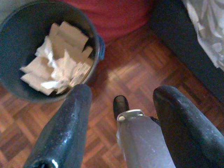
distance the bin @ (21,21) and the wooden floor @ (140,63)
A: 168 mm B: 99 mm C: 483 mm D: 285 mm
C
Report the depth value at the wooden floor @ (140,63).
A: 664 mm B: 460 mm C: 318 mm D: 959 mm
A
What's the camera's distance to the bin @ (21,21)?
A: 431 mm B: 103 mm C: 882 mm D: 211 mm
A
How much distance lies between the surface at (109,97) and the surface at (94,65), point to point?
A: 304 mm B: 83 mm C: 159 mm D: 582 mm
A
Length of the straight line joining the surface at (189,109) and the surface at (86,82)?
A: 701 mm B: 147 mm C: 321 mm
C
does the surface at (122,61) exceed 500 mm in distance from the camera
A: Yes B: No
A
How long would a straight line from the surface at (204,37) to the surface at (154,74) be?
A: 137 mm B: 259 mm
B
